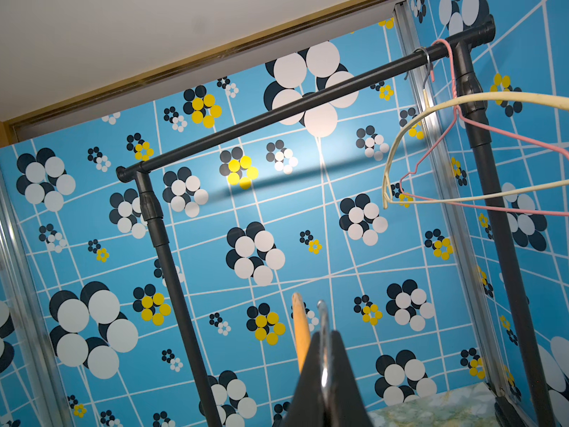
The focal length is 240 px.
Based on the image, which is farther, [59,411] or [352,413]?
[59,411]

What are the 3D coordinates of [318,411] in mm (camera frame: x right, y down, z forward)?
(9, 45, 59)

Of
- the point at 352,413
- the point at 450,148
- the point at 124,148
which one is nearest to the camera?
the point at 352,413

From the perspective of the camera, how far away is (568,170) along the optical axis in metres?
0.266

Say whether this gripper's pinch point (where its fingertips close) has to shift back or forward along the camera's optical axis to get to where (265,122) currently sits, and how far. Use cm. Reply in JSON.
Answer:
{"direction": "forward", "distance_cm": 30.0}

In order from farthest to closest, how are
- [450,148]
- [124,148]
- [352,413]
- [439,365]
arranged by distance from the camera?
[124,148]
[439,365]
[450,148]
[352,413]

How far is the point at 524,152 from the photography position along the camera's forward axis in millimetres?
329

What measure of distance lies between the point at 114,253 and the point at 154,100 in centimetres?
42.5

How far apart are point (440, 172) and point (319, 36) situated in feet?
1.557

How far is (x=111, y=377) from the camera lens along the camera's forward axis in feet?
2.552

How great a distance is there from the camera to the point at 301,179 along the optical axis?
65.8 centimetres

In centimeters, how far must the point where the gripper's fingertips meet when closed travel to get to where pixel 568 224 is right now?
43.6

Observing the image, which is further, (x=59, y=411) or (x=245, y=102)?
(x=59, y=411)

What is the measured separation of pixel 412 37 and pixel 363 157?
0.993 feet

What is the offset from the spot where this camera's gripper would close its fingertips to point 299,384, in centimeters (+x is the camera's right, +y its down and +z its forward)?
(-1.4, -0.5, -2.7)

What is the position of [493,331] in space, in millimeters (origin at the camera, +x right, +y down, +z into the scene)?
(535, 284, 543)

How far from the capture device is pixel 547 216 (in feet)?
1.037

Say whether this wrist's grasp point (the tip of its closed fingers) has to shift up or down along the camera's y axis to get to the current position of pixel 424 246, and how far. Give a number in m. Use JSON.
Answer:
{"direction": "down", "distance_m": 0.035}

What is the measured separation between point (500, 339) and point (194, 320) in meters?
0.813

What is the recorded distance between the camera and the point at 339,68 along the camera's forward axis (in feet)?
2.058

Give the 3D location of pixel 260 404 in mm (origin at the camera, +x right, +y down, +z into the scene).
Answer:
(-62, 503, 701)

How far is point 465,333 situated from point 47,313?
3.908ft

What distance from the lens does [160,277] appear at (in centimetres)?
74.1

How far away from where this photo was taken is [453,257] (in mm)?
587

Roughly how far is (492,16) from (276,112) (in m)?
0.318

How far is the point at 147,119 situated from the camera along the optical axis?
73.2cm
